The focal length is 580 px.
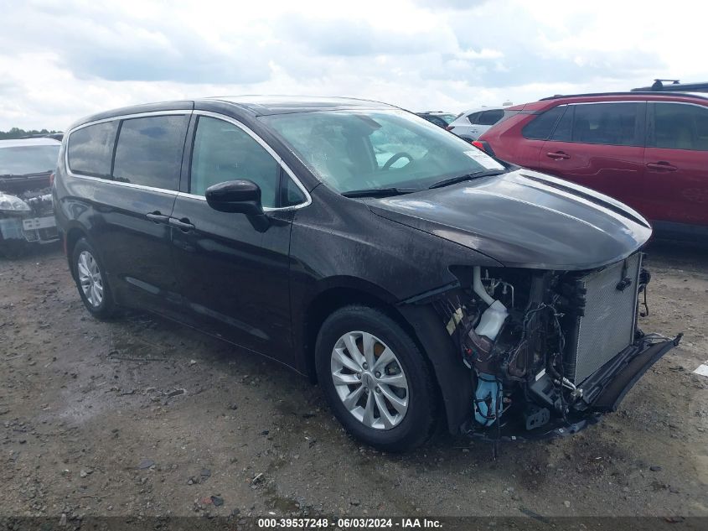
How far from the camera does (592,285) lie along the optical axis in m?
2.77

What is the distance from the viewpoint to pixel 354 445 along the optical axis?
125 inches

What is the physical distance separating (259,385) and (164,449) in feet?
2.66

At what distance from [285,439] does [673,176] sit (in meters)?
4.68

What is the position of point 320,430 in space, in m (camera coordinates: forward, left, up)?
(3.31, 0.19, -0.94)

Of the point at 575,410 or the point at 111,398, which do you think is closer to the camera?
the point at 575,410

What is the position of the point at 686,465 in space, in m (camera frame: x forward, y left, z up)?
(2.86, -1.63, -0.98)

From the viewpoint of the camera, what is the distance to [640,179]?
589cm

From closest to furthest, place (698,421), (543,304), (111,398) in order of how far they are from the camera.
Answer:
(543,304) → (698,421) → (111,398)

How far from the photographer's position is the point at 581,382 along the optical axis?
2863 mm

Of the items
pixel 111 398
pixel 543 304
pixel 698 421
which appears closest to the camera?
pixel 543 304

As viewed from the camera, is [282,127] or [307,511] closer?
[307,511]

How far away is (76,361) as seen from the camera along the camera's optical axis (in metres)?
4.50

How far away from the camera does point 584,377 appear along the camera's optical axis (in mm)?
2887

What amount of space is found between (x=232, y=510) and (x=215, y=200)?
1574 mm

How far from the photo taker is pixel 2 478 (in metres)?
3.06

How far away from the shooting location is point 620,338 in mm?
3162

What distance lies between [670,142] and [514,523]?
475cm

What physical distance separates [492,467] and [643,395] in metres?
1.20

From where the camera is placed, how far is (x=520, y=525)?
8.33 ft

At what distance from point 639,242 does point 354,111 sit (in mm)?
1993

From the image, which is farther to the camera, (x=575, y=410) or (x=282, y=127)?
(x=282, y=127)

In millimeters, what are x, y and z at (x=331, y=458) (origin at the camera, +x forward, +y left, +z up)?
(3061, 119, -1013)
